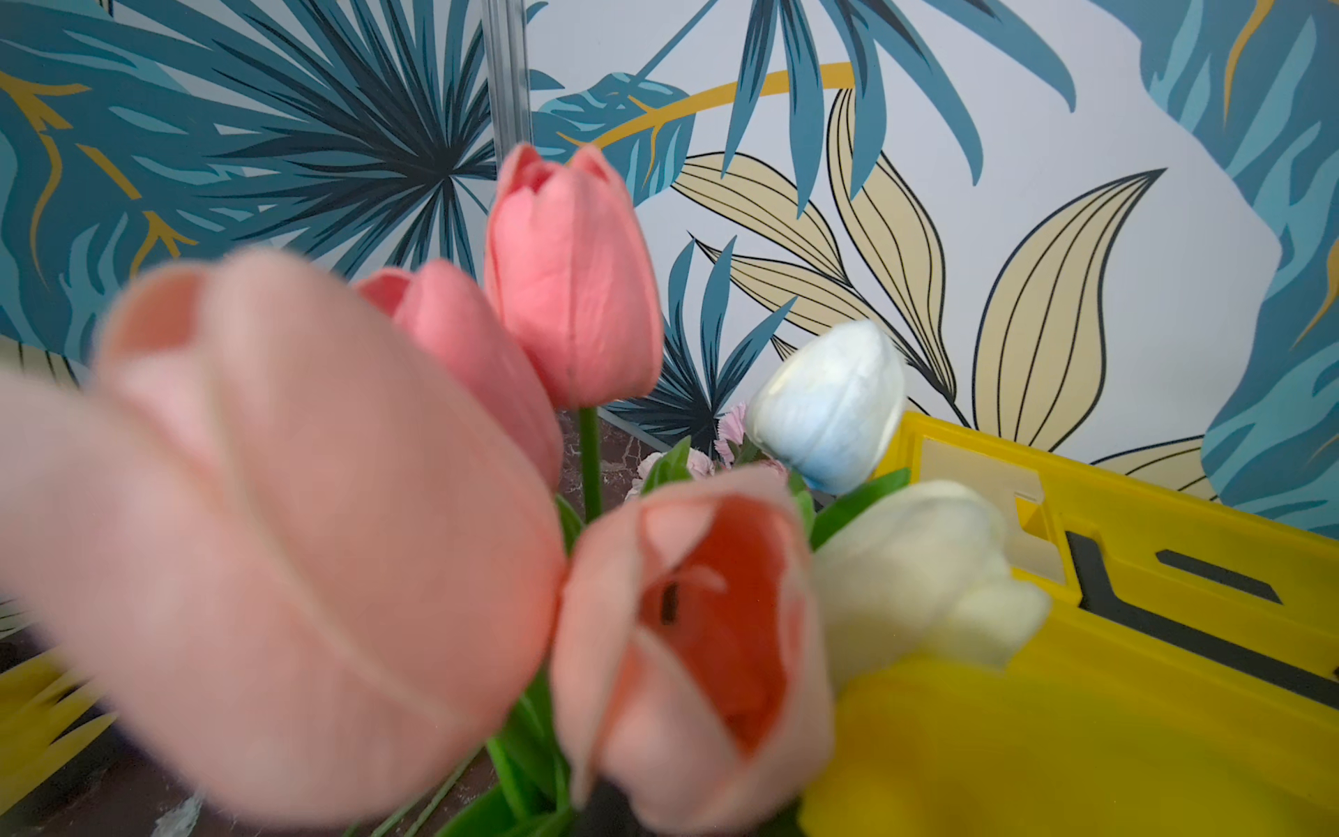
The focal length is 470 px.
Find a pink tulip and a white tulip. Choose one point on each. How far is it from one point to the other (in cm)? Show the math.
Pink tulip: at (671, 730), depth ≈ 5.0 cm
White tulip: at (825, 413), depth ≈ 11.0 cm
Offset in the image plane ≈ 4.9 cm
Depth offset = 11.0 - 5.0 = 6.0 cm
Total distance = √(offset in the image plane² + depth offset²) = √(4.9² + 6.0²) = 7.7 cm
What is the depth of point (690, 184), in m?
0.47
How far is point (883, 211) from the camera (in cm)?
37.9
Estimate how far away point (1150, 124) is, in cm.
27.9
